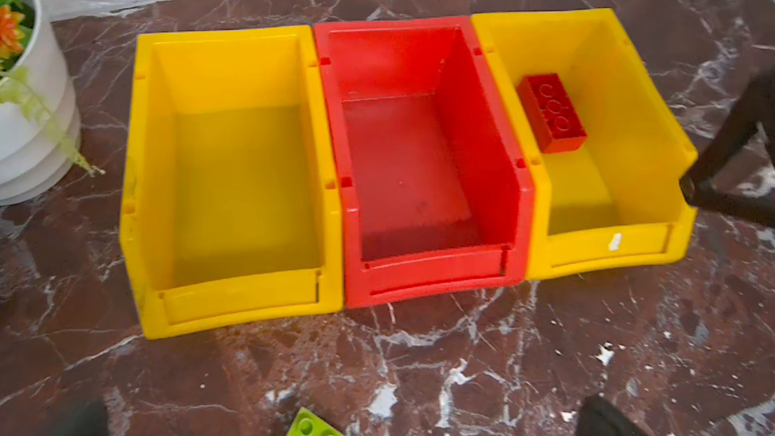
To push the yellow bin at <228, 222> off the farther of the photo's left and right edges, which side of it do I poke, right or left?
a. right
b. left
b
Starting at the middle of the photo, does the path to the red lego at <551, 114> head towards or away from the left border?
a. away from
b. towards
a
